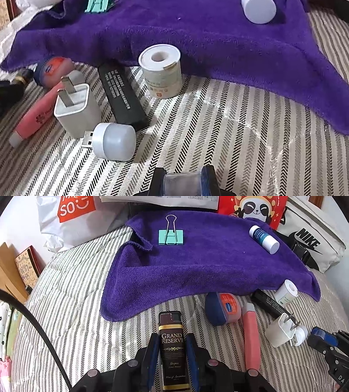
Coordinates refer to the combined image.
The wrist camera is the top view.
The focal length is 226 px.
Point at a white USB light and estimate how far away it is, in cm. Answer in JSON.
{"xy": [114, 141], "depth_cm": 12.7}
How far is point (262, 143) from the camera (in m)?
0.139
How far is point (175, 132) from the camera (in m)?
0.151
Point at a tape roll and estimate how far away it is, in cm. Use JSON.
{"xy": [160, 71], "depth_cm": 14.9}
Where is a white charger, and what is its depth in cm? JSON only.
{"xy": [77, 110], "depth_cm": 13.5}
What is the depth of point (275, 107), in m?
0.155
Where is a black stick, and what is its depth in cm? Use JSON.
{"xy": [123, 97], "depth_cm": 16.0}
